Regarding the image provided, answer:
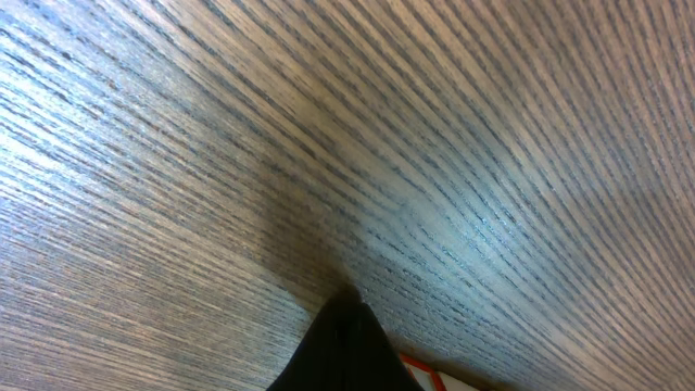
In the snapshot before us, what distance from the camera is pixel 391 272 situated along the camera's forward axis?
0.092 meters

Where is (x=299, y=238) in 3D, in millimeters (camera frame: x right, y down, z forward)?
(-12, 10, 83)

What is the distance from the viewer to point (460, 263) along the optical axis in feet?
0.313

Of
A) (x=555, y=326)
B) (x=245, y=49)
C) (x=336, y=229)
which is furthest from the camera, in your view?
(x=555, y=326)

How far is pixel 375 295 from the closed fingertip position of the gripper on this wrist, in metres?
0.011

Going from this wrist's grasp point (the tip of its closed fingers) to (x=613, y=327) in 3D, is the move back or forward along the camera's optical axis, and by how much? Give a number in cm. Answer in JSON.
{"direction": "forward", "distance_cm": 2.9}

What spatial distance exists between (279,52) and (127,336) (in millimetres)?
80

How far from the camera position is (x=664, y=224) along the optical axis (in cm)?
10.2

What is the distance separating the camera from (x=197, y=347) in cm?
9.4

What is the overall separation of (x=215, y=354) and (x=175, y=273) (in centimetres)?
3.0

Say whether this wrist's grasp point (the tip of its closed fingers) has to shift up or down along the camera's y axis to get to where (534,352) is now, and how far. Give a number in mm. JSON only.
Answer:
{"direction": "down", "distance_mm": 21}

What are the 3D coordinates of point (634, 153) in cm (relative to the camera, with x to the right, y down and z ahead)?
(7.2, -1.1, 8.8)

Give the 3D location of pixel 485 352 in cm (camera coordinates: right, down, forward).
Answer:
(4.6, 5.2, 11.7)

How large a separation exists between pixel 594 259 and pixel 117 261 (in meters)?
0.127

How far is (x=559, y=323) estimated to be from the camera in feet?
0.382

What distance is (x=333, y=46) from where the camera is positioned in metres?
0.064

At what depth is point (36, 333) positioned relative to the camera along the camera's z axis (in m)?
0.084

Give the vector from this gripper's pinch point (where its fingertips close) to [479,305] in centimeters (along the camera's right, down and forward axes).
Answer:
(4.0, -0.1, 1.0)

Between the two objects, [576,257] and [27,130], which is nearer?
[27,130]

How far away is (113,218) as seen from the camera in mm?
72

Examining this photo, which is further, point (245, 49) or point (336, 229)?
point (336, 229)

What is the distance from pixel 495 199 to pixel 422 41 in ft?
0.140

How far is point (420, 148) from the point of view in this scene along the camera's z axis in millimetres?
76

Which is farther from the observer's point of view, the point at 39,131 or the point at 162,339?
the point at 162,339

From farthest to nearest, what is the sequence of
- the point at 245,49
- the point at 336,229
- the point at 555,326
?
the point at 555,326 → the point at 336,229 → the point at 245,49

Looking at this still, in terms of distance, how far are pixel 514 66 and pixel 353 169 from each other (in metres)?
0.039
